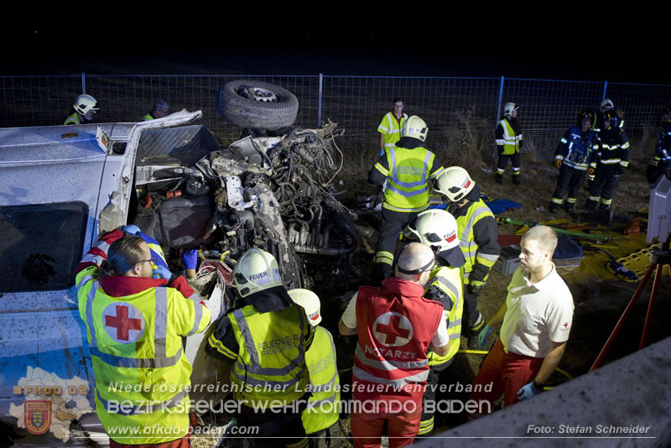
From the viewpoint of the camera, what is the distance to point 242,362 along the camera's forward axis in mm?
2963

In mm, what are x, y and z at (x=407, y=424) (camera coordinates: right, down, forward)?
(449, 1257, 3168)

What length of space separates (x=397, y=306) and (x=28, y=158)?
2.89 m

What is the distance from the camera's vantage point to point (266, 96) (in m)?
6.26

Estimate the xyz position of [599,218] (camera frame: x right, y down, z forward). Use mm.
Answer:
(4523, -93, 8680)

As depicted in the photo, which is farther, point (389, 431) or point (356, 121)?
point (356, 121)

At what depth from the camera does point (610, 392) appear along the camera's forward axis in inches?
43.6

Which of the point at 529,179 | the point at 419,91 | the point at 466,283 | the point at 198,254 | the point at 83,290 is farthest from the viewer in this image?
the point at 419,91

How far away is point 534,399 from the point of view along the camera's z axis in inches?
42.5

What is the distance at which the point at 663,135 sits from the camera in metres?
8.48

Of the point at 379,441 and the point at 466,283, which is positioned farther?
the point at 466,283

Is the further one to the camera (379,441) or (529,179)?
(529,179)

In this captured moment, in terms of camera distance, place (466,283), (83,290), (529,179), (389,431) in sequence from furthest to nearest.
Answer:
(529,179) → (466,283) → (389,431) → (83,290)

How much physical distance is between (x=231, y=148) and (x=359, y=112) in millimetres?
8753

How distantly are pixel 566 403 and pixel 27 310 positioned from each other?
285 centimetres

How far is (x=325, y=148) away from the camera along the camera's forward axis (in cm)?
580

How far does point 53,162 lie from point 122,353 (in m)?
1.75

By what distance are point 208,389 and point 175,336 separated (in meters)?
0.86

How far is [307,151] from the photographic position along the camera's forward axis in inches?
219

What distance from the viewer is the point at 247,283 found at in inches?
117

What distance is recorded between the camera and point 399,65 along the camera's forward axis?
21.6 meters

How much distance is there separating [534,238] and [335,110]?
35.4 feet

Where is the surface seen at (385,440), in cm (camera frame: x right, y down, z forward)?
(39, 167, 392)
